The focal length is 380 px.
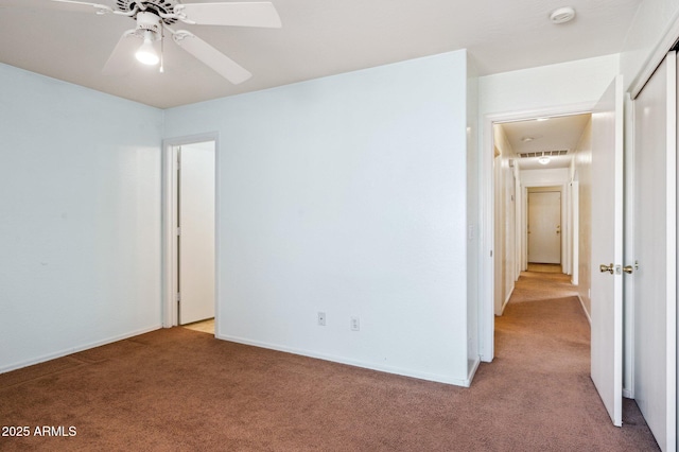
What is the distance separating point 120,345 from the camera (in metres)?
3.68

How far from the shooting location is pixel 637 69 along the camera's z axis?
2.25 meters

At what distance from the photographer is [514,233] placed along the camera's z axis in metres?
7.09

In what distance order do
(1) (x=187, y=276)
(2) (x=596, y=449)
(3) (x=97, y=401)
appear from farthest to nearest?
(1) (x=187, y=276)
(3) (x=97, y=401)
(2) (x=596, y=449)

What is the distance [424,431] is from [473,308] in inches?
48.3

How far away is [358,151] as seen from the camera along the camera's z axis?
3131 mm

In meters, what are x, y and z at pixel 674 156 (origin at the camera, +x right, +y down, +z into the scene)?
(1.55, -0.32, 1.77)

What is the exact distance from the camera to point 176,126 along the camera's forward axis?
4.19 m

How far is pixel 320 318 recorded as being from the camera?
3305mm

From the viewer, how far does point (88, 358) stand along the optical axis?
332 cm

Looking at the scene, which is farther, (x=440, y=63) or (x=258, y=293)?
(x=258, y=293)

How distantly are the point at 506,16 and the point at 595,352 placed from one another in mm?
2301

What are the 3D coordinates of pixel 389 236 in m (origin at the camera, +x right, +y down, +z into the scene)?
(0.40, 0.08, 3.01)

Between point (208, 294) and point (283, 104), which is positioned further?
point (208, 294)

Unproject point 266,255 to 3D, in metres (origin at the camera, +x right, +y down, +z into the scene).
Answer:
(-0.69, 0.28, 3.60)

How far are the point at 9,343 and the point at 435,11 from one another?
3932mm

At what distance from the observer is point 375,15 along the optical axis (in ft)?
7.41

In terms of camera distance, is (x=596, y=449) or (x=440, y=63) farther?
(x=440, y=63)

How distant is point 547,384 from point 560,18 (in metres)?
2.43

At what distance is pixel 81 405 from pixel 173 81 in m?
2.60

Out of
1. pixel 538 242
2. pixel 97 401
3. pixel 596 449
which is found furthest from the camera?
pixel 538 242

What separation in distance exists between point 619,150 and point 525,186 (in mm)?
7791

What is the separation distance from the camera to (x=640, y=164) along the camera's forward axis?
2277mm
